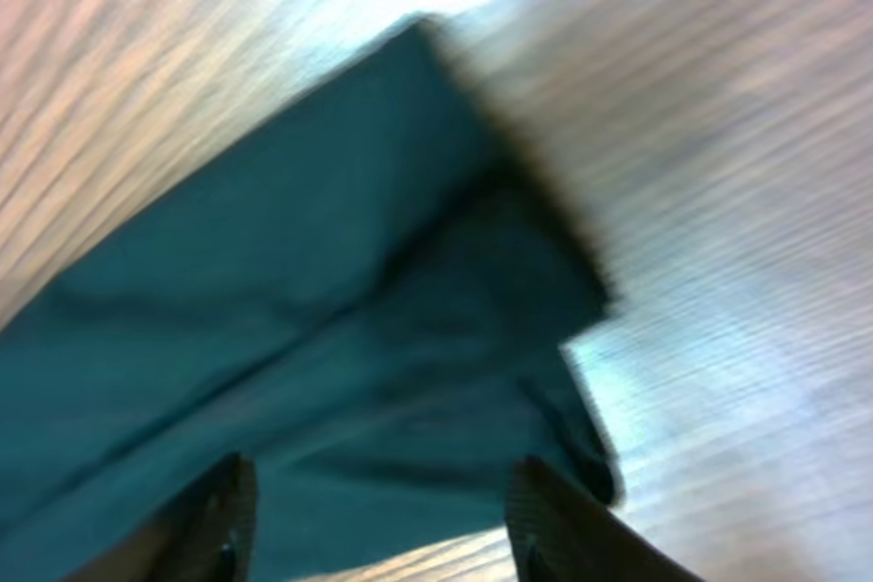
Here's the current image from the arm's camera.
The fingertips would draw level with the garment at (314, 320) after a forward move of 9.1 centimetres.
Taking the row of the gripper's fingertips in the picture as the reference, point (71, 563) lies below it.
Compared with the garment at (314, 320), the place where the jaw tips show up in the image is lower.
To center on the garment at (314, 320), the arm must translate left.
